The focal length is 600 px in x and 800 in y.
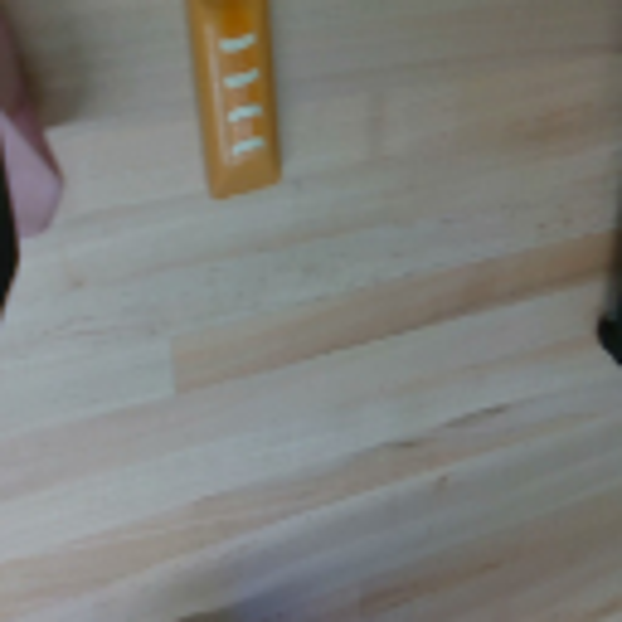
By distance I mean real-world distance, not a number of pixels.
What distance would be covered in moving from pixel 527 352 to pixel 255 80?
0.317m

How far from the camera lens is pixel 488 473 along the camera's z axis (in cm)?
57.3

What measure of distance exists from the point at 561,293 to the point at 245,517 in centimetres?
31.1

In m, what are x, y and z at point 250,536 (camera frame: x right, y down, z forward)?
(-0.052, 0.143, 0.504)

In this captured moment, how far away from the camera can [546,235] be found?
51.0 cm

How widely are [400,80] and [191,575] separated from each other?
0.336 meters

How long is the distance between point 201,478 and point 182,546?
49mm

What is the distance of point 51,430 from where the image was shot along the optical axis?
1.380 ft

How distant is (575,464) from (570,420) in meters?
0.044

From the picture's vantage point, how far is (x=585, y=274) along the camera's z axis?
536 millimetres

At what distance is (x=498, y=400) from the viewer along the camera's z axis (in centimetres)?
54.9

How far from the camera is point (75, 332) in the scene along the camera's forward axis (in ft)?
1.330

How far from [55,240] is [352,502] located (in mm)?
294

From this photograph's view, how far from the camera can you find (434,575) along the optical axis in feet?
1.941

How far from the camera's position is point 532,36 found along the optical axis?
0.448m

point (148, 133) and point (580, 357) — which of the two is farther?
point (580, 357)

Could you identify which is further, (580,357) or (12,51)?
(580,357)

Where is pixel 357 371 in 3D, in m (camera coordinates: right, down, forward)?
(0.037, 0.038, 0.490)

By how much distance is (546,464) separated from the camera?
1.950 ft

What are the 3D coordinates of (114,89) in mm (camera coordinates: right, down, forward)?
(-120, -100, 368)

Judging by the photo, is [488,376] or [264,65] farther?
[488,376]
